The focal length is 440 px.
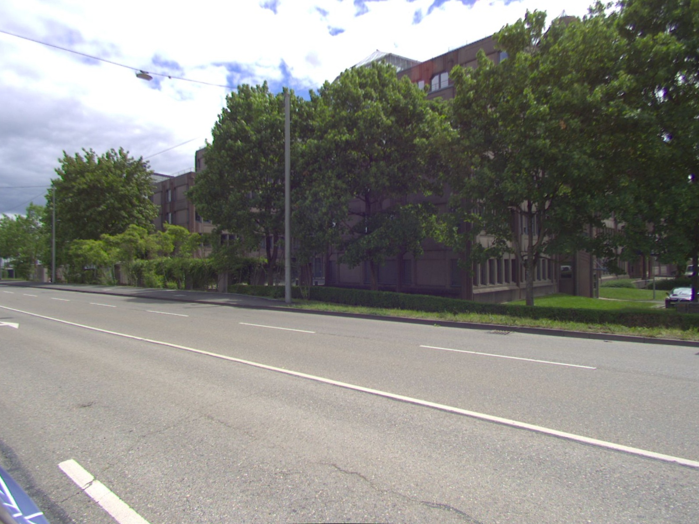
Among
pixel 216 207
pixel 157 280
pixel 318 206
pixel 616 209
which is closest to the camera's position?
pixel 616 209

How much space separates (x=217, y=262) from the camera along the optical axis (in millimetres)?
27279

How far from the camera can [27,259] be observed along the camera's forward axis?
2412 inches

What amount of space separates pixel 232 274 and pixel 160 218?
117ft

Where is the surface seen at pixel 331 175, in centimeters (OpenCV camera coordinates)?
(-80, -374, 1942)

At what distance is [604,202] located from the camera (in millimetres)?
14563

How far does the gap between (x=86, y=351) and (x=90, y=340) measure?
1124mm

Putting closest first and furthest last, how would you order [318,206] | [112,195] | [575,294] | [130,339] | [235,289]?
1. [130,339]
2. [318,206]
3. [235,289]
4. [575,294]
5. [112,195]

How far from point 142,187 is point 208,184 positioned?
92.1ft

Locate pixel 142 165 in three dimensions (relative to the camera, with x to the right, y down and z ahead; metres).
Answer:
(-22.88, -10.36, 47.95)

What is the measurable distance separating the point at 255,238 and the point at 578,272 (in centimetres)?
2854

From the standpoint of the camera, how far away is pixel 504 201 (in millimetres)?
16734

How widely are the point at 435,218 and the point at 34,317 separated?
16.6 metres

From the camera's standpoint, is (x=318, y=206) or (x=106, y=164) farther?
(x=106, y=164)

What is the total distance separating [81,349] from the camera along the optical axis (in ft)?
26.7

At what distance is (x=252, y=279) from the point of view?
3097 centimetres

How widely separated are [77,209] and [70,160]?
4.85m

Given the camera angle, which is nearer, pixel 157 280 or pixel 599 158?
pixel 599 158

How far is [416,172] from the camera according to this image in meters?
19.3

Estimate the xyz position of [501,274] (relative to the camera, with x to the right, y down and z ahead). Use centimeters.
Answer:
(1076, 84, 3091)

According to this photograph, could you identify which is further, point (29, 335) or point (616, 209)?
point (616, 209)

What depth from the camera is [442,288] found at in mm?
28576

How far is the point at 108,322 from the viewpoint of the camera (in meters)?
12.9
